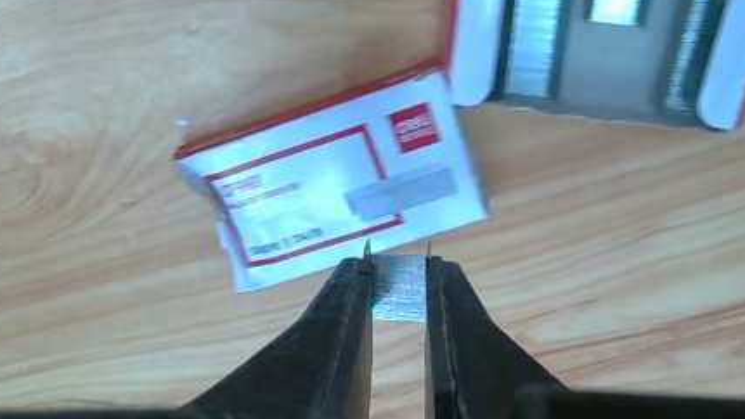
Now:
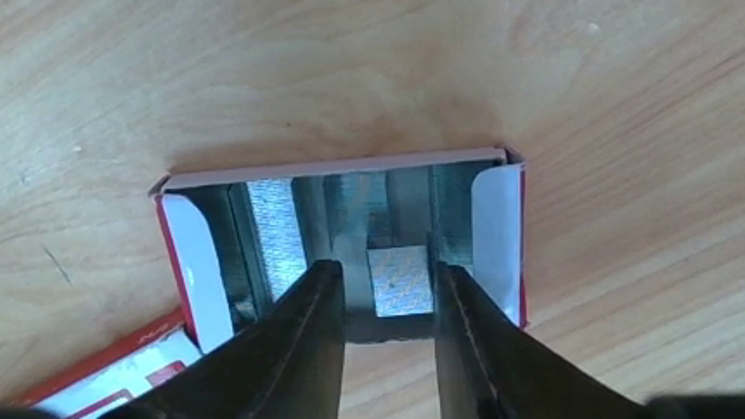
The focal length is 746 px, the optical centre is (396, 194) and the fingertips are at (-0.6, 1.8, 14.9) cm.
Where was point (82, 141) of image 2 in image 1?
out of view
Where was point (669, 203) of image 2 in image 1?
out of view
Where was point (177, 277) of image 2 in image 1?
[440, 35]
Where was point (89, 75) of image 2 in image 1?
out of view
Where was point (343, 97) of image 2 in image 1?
out of view
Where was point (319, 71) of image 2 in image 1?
out of view
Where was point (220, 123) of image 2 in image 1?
out of view
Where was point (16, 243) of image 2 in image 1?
out of view
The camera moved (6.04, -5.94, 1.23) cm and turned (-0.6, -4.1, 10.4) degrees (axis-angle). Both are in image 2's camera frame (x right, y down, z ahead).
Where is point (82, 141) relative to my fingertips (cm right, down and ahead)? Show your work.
In image 1: out of view, so can't triangulate
Depth by eye: about 14.8 cm
Right of the camera = (x - centre x) * depth / focal length = (82 - 396) * 14.8 / 746 = -6.2 cm
Down from the camera = (y - centre y) * depth / focal length = (141 - 194) * 14.8 / 746 = -1.1 cm
Offset = (right, down, depth) - fingertips = (-6.2, -1.1, 14.8) - (-0.6, 1.8, 14.9) = (-5.6, -2.9, -0.1) cm
Between the fingers? no
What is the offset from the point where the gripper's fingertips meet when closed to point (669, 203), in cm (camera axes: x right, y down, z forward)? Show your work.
In image 1: out of view, so can't triangulate
Depth by eye: about 15.0 cm
Right of the camera = (x - centre x) * depth / focal length = (669 - 396) * 15.0 / 746 = 5.5 cm
Down from the camera = (y - centre y) * depth / focal length = (203 - 194) * 15.0 / 746 = 0.2 cm
Offset = (right, down, depth) - fingertips = (5.5, 0.2, 15.0) - (-0.6, 1.8, 14.9) = (6.1, -1.6, 0.1) cm
Between the fingers? no
